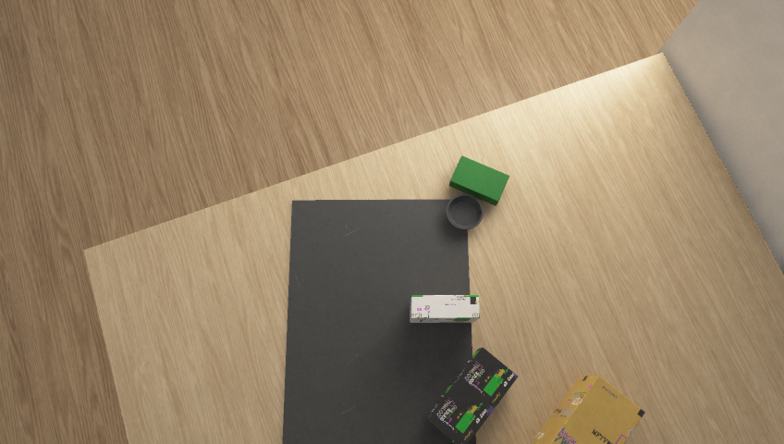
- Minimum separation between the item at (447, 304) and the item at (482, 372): 3.8 centimetres
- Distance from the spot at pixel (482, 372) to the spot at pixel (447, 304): 10.1 centimetres
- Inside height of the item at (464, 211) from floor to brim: 1.2 centimetres
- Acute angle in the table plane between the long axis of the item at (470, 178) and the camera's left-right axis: 25 deg
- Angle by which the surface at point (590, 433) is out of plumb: 90 deg
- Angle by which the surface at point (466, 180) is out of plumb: 89 deg
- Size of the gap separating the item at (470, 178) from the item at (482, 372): 22.1 centimetres
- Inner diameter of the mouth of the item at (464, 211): 5.1 centimetres
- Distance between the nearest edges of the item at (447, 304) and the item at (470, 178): 15.3 centimetres
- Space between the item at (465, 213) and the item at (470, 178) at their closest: 0.4 centimetres
